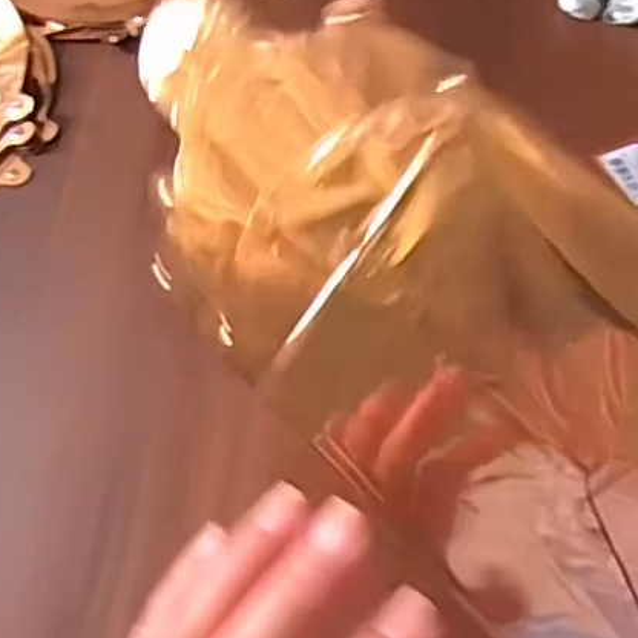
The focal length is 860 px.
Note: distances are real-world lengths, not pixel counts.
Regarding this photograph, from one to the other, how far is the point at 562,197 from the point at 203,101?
0.411 feet

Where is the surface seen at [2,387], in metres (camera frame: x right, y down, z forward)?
(-0.139, 0.029, 0.389)

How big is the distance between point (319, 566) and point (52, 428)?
194mm

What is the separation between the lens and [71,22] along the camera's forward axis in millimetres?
479

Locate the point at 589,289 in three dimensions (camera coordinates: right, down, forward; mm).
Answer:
(83, -10, 264)

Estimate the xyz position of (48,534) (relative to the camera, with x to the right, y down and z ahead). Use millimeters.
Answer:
(-107, 84, 356)

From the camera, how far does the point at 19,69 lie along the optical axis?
1.499 ft

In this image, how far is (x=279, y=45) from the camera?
288 millimetres

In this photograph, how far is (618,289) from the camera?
0.260m

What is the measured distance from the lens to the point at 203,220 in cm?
29.4

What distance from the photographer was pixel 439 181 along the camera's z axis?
0.270m

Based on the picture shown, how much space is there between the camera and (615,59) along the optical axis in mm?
452

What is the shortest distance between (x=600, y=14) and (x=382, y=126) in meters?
0.257

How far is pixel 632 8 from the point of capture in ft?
1.511

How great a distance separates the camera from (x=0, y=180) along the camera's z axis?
0.434 meters
